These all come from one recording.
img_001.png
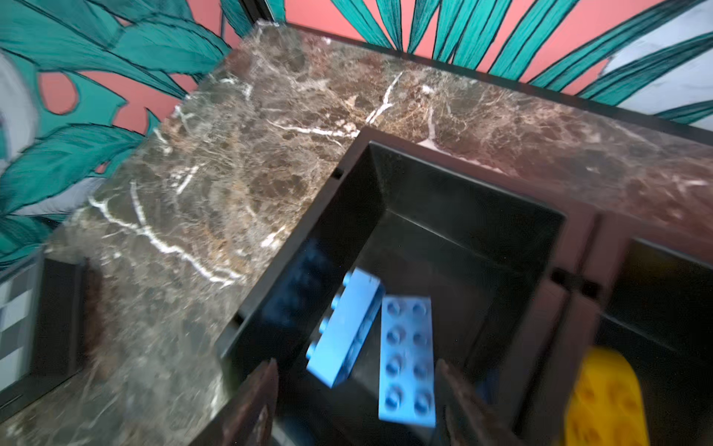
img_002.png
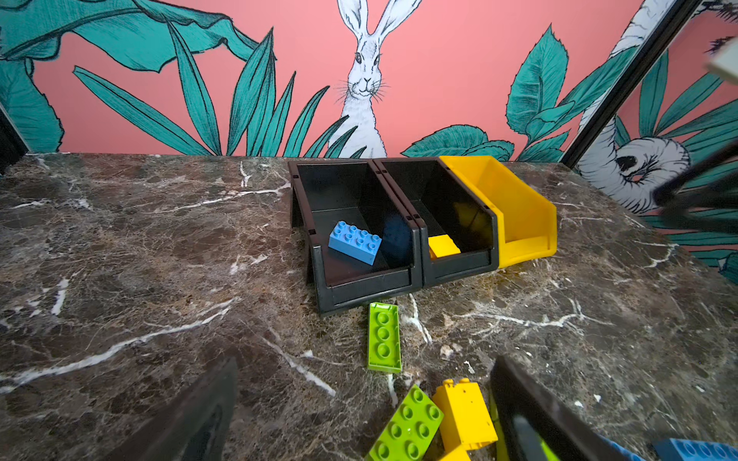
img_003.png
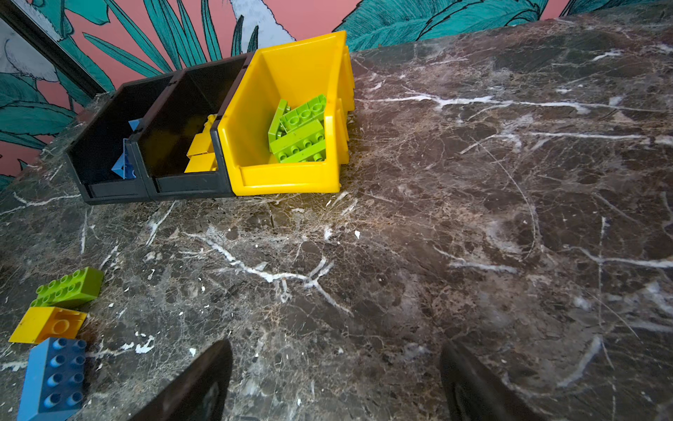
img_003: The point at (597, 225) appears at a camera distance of 0.184 meters.
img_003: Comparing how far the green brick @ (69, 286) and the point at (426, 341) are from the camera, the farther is the green brick @ (69, 286).
